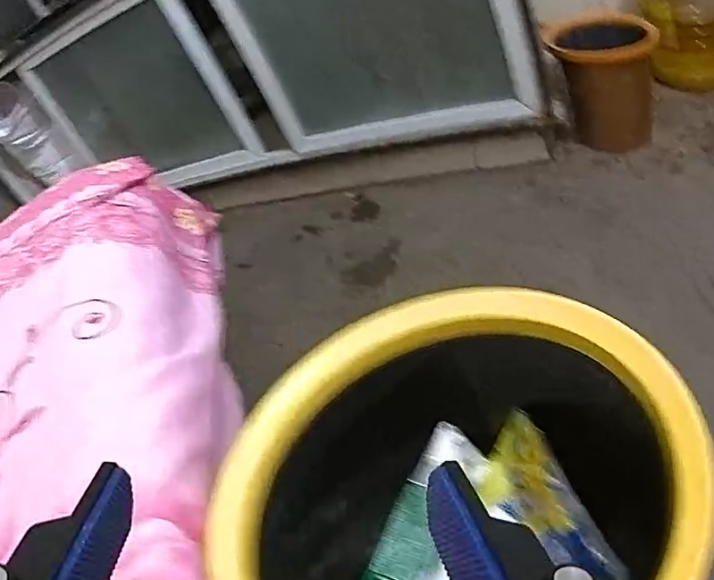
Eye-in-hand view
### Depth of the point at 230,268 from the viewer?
~1371 mm.

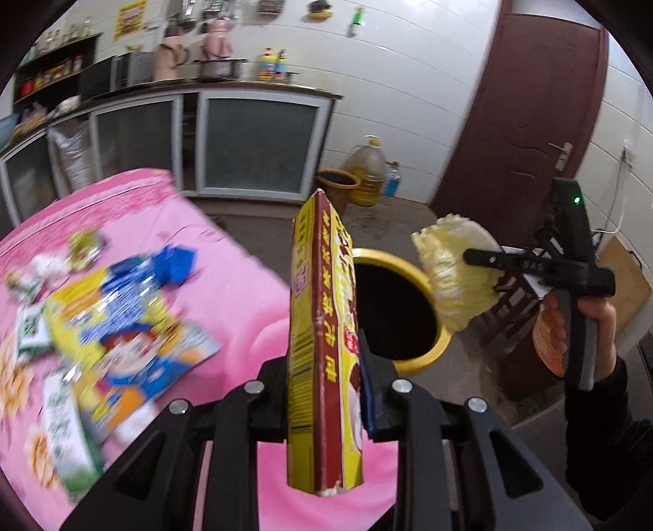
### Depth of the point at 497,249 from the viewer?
~234 mm.

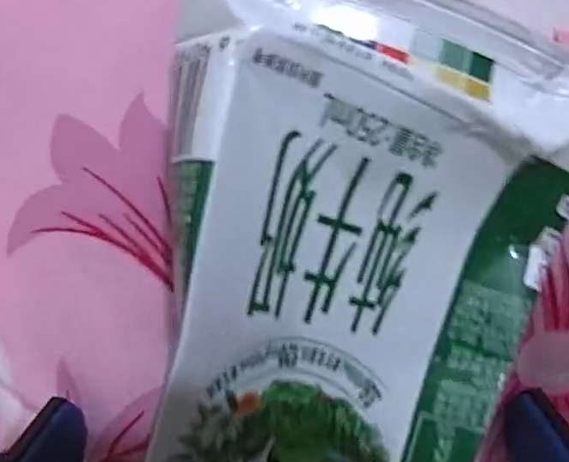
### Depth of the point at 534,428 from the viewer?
~98 mm.

